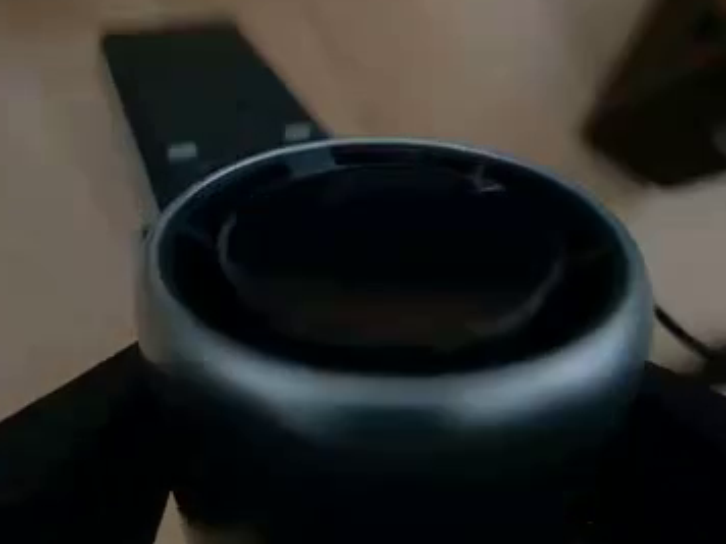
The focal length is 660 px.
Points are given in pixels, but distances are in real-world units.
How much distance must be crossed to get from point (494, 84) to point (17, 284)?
168 mm

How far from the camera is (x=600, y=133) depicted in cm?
23.9

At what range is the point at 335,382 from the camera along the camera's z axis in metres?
0.063

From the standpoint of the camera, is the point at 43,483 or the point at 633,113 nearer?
the point at 43,483

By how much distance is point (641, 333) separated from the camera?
2.98 inches

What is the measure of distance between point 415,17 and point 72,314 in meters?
0.149

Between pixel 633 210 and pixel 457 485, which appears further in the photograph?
pixel 633 210

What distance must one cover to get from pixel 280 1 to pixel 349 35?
26 mm

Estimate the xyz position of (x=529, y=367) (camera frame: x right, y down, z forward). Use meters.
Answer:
(0.016, 0.009, 0.067)

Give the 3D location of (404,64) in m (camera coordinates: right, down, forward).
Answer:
(0.014, -0.071, 0.223)

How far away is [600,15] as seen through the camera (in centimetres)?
24.6

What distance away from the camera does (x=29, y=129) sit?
18.8cm

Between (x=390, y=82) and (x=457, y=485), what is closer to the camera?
(x=457, y=485)

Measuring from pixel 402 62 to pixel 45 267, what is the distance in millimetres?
132

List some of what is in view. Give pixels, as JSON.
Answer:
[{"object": "round dark cylinder", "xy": [394, 312]}]

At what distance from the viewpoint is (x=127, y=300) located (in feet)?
0.624

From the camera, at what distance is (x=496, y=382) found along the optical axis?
0.065 m

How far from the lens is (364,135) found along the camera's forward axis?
0.707 ft
